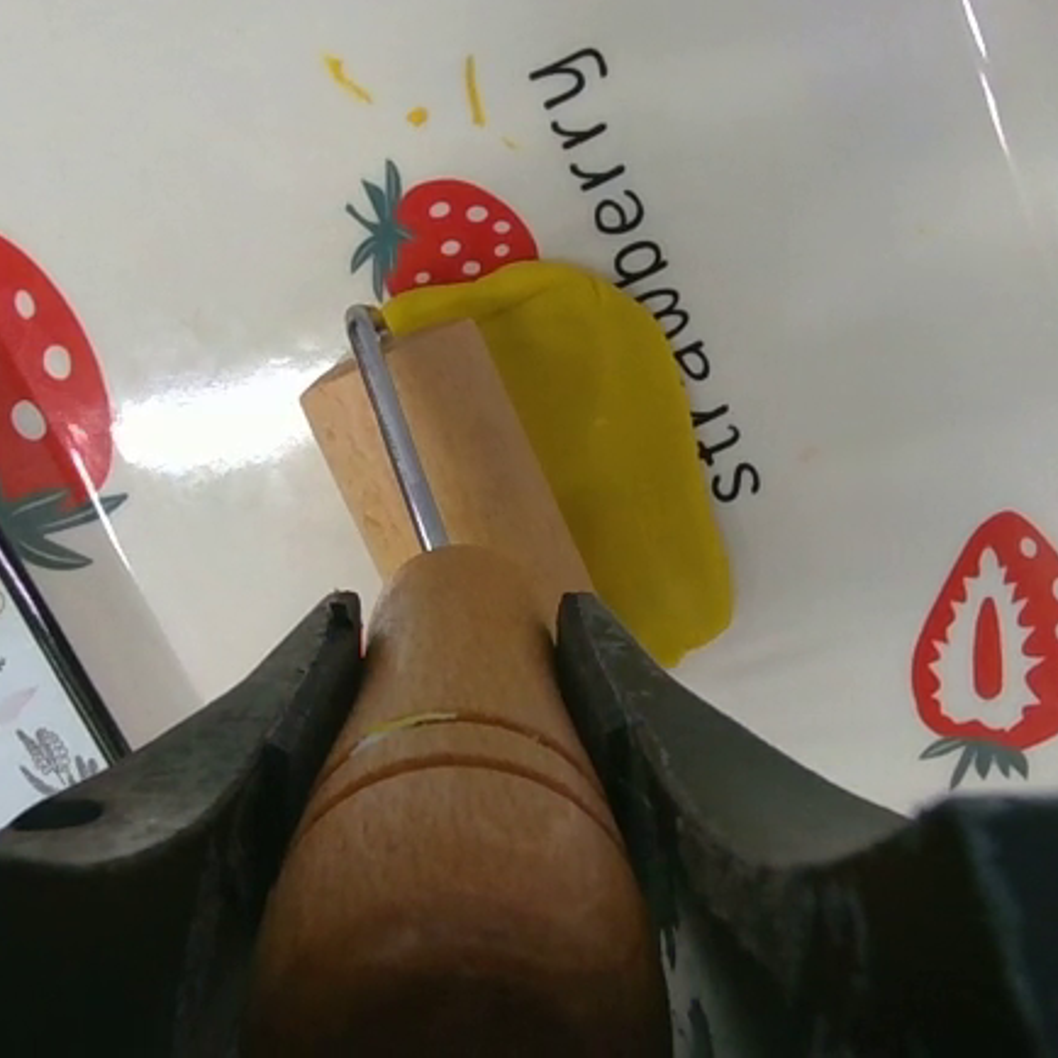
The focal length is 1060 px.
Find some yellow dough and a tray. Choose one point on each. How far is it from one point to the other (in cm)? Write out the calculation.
Yellow dough: pixel (581, 352), depth ≈ 23.7 cm
Tray: pixel (747, 93), depth ≈ 22.9 cm
Offset in the image plane ≈ 6.6 cm
Depth offset = 23.7 - 22.9 = 0.8 cm
Total distance = √(offset in the image plane² + depth offset²) = √(6.6² + 0.8²) = 6.6 cm
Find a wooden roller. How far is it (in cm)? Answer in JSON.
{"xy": [459, 942], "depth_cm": 7.5}
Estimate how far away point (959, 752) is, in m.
0.26
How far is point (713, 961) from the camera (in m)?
0.07
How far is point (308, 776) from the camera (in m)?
0.10
